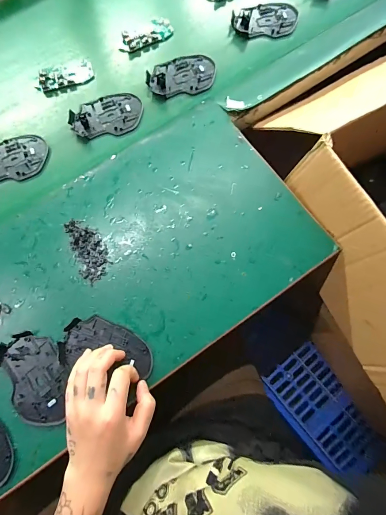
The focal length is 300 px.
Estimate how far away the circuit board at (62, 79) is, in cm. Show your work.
Edge pixels: (36, 87), (94, 72)
Real size ≈ 10.0 cm
Apparent size = √((94 - 36)² + (87 - 72)²) = 60 px
Depth = focal length × real size / apparent size = 300 × 10.0 / 60 = 50.0 cm
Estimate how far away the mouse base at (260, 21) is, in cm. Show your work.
Edge pixels: (230, 20), (298, 20)
Real size ≈ 11.7 cm
Apparent size = 298 - 230 = 68 px
Depth = focal length × real size / apparent size = 300 × 11.7 / 68 = 51.6 cm
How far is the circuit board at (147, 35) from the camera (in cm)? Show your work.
Edge pixels: (120, 49), (173, 28)
Real size ≈ 9.9 cm
Apparent size = √((173 - 120)² + (49 - 28)²) = 57 px
Depth = focal length × real size / apparent size = 300 × 9.9 / 57 = 52.1 cm
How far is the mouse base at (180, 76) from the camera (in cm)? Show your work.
Edge pixels: (145, 81), (215, 72)
Real size ≈ 11.7 cm
Apparent size = √((215 - 145)² + (81 - 72)²) = 71 px
Depth = focal length × real size / apparent size = 300 × 11.7 / 71 = 49.4 cm
